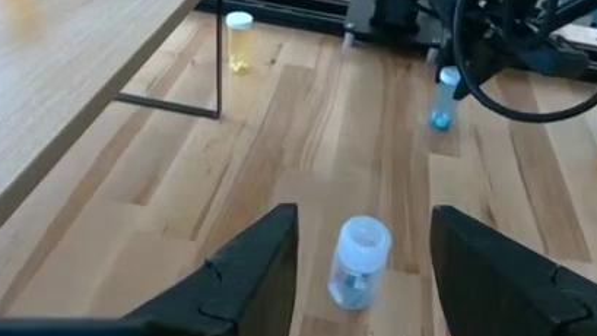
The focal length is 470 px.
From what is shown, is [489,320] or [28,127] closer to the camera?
[489,320]

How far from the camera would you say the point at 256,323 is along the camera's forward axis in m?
0.068

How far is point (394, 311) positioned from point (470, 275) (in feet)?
0.835

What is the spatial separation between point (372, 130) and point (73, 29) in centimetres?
28.1

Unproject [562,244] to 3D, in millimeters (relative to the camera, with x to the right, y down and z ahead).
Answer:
(217, 63, 375)

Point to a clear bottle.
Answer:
(359,262)

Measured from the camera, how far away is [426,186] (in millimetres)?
413

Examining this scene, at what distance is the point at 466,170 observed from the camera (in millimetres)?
432

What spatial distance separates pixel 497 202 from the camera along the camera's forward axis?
1.327 feet

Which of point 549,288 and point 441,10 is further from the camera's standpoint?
point 441,10

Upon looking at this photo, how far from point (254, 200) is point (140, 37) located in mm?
160

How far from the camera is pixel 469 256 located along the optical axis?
0.268 ft

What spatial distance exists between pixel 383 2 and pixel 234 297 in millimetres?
563

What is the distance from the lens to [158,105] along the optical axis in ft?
1.522

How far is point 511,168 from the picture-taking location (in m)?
0.439

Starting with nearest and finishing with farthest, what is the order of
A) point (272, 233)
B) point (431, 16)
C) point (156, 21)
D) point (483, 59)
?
point (272, 233), point (156, 21), point (483, 59), point (431, 16)

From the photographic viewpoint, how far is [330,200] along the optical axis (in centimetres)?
39.2

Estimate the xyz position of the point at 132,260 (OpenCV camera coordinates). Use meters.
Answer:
(-0.114, 0.063, 0.337)
